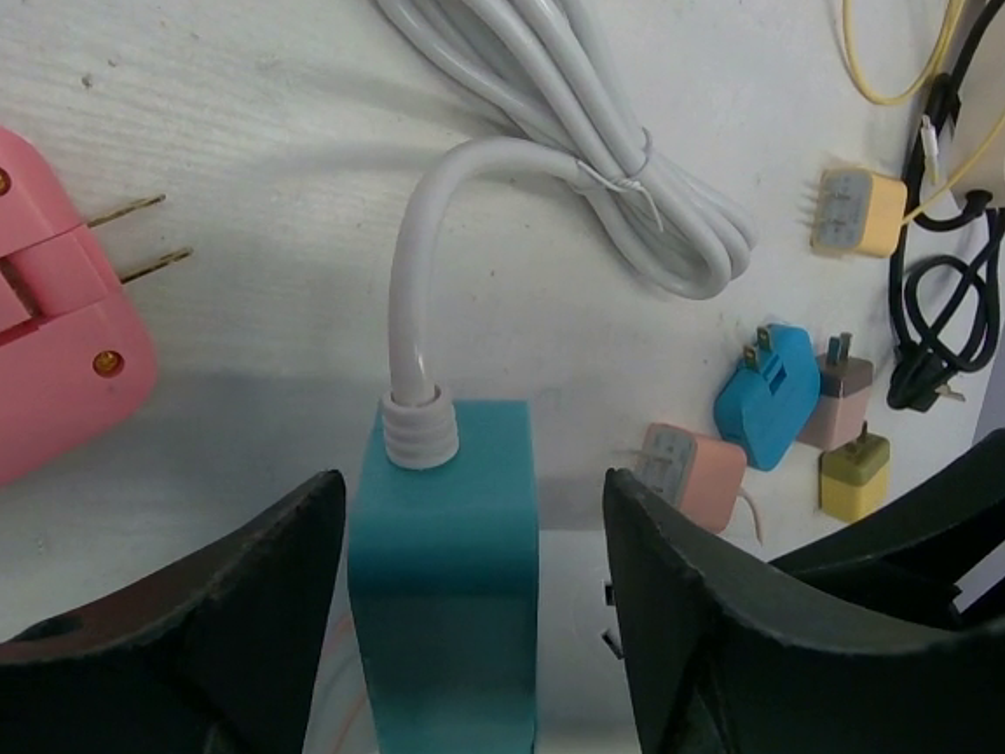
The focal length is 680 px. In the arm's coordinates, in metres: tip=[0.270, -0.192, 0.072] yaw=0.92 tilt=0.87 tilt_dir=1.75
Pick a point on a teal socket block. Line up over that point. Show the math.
Teal socket block: pixel (442, 541)
Going straight down, the gripper lands at: (343, 406)
Gap right in the picture ≈ -0.025 m (measured parallel to the ground, though from here the point appears right of the landing spot)
Gap up in the picture ≈ 0.003 m
Picture right, in the arm's axes = (cos(yaw), sin(yaw)) = (cos(0.92), sin(0.92)) = (0.606, 0.796)
Picture up, in the arm's axes = (-sin(yaw), cos(yaw)) = (-0.796, 0.606)
Move = gap right · picture right + gap up · picture up = -0.025 · (0.606, 0.796) + 0.003 · (-0.796, 0.606) = (-0.018, -0.018) m
New position = tip + move = (0.270, -0.192) + (-0.018, -0.018) = (0.252, -0.210) m
Length of the move = √((-0.018)² + (-0.018)²) = 0.025 m
Lined up before the move (within 0.02 m)? 0.025 ≥ 0.02, so no
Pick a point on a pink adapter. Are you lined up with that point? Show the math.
Pink adapter: pixel (51, 360)
Going straight down, the gripper lands at: (343, 406)
Gap right in the picture ≈ -0.070 m
Gap up in the picture ≈ 0.027 m
Picture right, in the arm's axes = (cos(yaw), sin(yaw)) = (cos(0.92), sin(0.92)) = (0.606, 0.796)
Picture up, in the arm's axes = (-sin(yaw), cos(yaw)) = (-0.796, 0.606)
Move = gap right · picture right + gap up · picture up = -0.070 · (0.606, 0.796) + 0.027 · (-0.796, 0.606) = (-0.064, -0.039) m
New position = tip + move = (0.270, -0.192) + (-0.064, -0.039) = (0.206, -0.231) m
Length of the move = √((-0.064)² + (-0.039)²) = 0.075 m
Lined up (within 0.02 m)? 0.075 ≥ 0.02, so no
